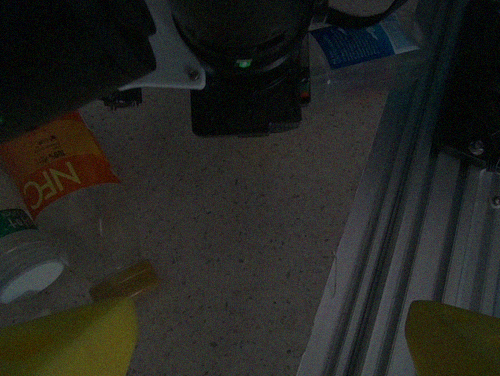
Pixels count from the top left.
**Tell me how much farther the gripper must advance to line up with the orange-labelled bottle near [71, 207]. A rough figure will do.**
4 inches

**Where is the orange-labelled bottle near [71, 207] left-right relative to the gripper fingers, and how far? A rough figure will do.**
Left 5 inches

